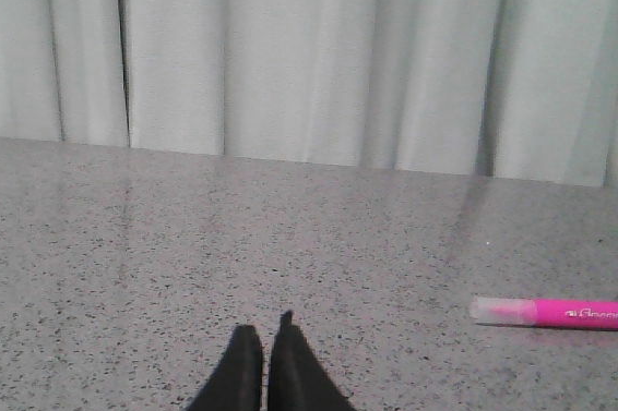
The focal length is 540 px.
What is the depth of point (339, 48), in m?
0.555
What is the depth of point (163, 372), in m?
0.255
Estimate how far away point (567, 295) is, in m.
0.363
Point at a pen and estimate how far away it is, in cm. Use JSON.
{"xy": [490, 311], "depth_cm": 31.6}
